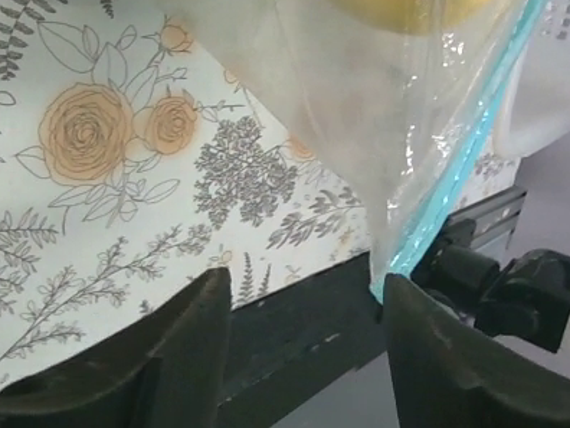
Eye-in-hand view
[request] What's the camera's distance to the spot at (13, 309)? [inches]
[reply] Its depth is about 8.7 in.
[request] What's the depth of the spot at (156, 362) in this frame? [inches]
[reply] 3.3 in.
[request] Which object has the greater depth, the spot at (554, 33) or the spot at (172, 104)?
[reply] The spot at (554, 33) is the farther one.
[request] The spot at (520, 113) is less than 5.5 in from camera, true? True or false?
[reply] false
[request] If I'm looking through this camera, how far away is the spot at (259, 394)? [inches]
[reply] Roughly 15.5 in from the viewpoint.
[request] distance the spot at (304, 228) and the spot at (259, 394)
[inches]
[reply] About 4.9 in apart.
